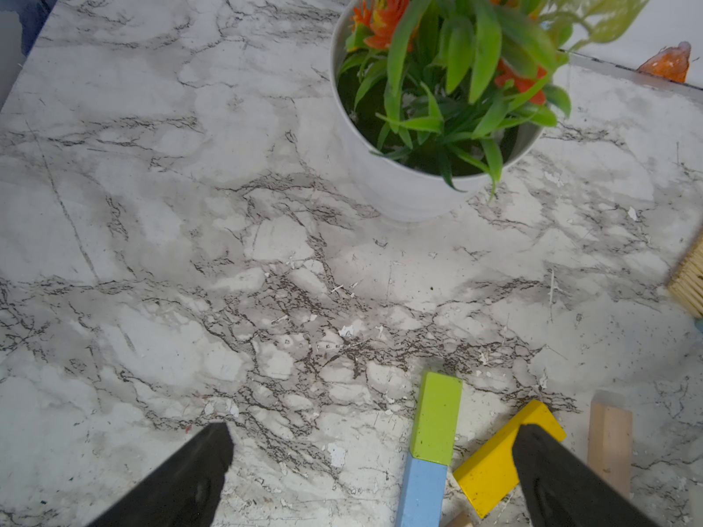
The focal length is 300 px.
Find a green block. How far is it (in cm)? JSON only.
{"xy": [437, 412], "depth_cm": 23.1}
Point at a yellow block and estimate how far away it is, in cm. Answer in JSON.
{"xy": [487, 474], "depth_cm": 22.5}
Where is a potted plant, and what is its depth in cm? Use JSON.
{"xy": [466, 63], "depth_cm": 9.2}
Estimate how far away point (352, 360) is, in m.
0.248
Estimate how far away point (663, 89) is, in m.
0.332
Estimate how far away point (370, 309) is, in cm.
25.6
